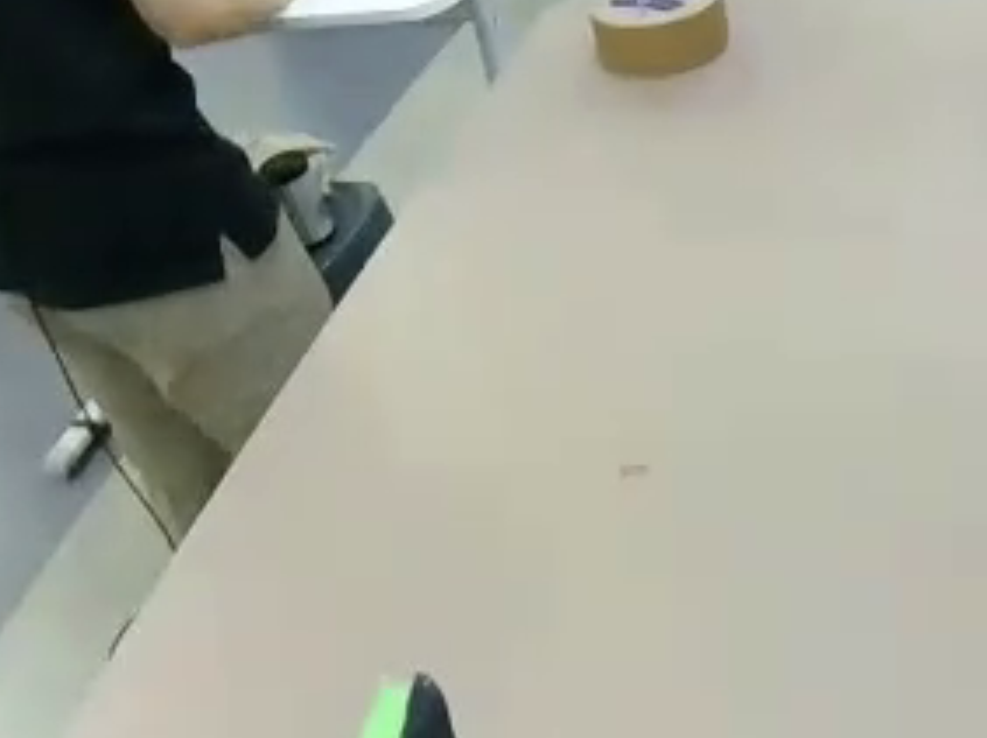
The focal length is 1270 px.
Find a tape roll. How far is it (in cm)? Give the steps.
Pixel: (659, 15)
Edges: (594, 34), (726, 15)
Size in the image = √((726 - 594)² + (34 - 15)²) = 133 px
Real size ≈ 10.3 cm
Depth = focal length × real size / size in the image = 1270 × 10.3 / 133 = 98.4 cm
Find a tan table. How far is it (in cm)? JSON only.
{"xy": [743, 473], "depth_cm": 64.0}
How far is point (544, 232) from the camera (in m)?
0.81
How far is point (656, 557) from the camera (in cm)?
60.1
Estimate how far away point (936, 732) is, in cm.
51.6
